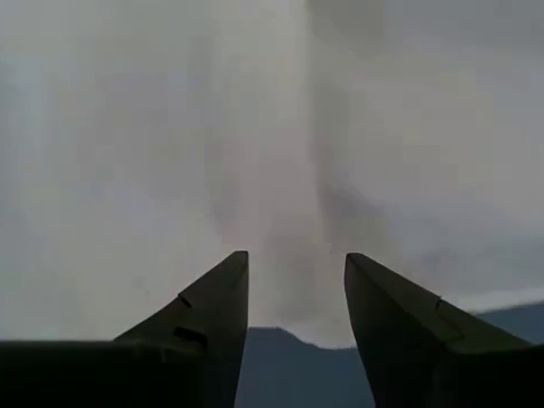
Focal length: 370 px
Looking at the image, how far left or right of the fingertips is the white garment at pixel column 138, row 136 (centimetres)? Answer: Left 5.8 cm.
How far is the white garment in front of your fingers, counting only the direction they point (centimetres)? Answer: Around 4.8 cm.
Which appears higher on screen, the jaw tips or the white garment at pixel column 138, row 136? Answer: The white garment at pixel column 138, row 136.
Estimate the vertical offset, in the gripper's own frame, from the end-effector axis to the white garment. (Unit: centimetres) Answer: Up 3.0 cm.
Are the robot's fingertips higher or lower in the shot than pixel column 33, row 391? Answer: Higher.
